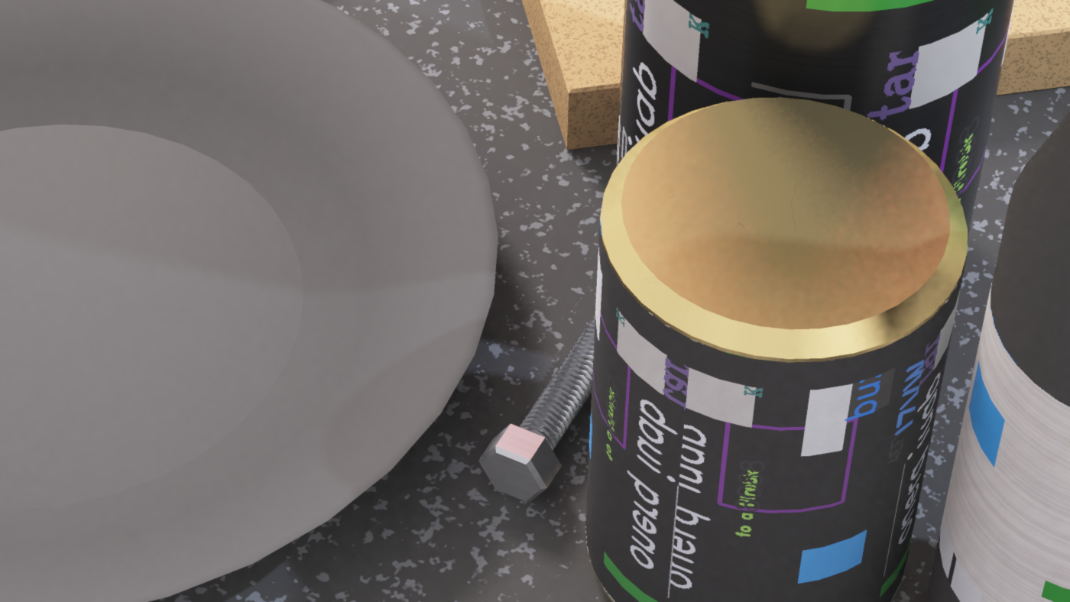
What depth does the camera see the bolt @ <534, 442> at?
60.1 centimeters

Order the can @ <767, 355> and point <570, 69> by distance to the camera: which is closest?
the can @ <767, 355>

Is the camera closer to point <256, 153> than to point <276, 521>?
no

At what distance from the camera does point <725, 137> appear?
53.5 centimeters

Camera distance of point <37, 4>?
70.0 centimeters

